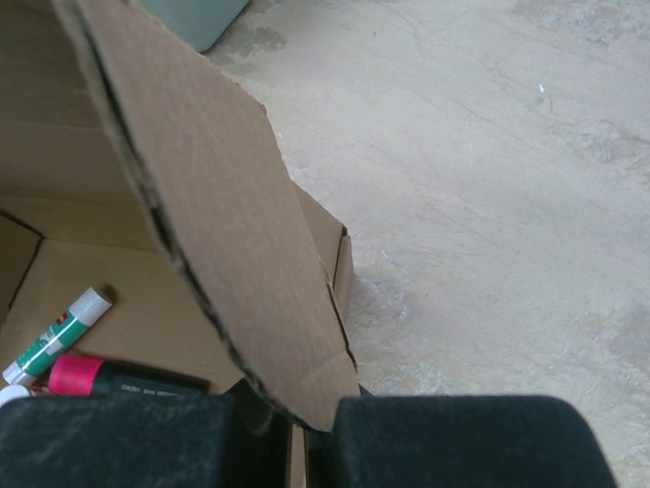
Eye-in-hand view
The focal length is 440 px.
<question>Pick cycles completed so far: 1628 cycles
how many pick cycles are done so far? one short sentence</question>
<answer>1628 pick cycles have been completed so far.</answer>
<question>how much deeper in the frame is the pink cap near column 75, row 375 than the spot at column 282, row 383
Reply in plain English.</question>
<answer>About 0.22 m further away.</answer>
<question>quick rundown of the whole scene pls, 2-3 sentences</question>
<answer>An open cardboard box sits on a pale, worn-looking surface, with its flap sticking up across the view. Inside are a small tube with white ends and a pink-and-black cylinder, plus part of something white at the left edge. Two dark gripper fingers show along the bottom.</answer>
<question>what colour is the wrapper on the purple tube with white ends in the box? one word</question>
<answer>Green</answer>
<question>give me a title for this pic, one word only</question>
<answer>Unboxing</answer>
